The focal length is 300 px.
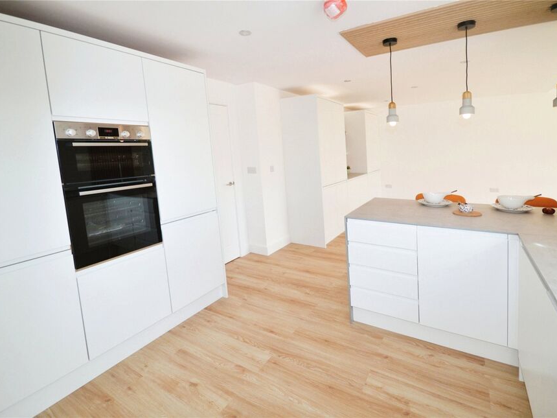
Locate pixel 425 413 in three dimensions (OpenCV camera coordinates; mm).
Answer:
(835, 1163, 1737)

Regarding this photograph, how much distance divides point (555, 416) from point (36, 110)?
2879mm

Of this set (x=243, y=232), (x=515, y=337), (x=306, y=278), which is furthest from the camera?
(x=243, y=232)

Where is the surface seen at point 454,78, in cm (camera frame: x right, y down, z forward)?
(264, -195, 456)

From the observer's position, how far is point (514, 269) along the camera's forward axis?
1879 millimetres

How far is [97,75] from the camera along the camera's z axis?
206 centimetres

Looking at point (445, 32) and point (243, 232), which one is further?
point (243, 232)

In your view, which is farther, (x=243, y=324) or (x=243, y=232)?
(x=243, y=232)

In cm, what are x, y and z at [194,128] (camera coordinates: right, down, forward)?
(-77, -73, 276)

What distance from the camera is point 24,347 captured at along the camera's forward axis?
5.74 feet

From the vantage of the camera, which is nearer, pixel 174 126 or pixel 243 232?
pixel 174 126

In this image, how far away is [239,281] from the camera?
12.1 feet

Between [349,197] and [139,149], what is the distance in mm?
3939

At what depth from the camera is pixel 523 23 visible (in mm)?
2554

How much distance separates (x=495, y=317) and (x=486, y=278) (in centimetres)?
27

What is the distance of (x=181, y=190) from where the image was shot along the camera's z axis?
2.68m

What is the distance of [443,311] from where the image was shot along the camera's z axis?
2.19m

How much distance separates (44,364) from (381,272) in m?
2.37

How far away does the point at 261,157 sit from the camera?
429cm

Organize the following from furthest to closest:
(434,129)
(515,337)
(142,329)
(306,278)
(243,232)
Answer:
1. (434,129)
2. (243,232)
3. (306,278)
4. (142,329)
5. (515,337)

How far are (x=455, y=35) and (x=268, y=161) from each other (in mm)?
2583

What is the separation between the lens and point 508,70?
4177 millimetres

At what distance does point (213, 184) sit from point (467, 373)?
2521 mm
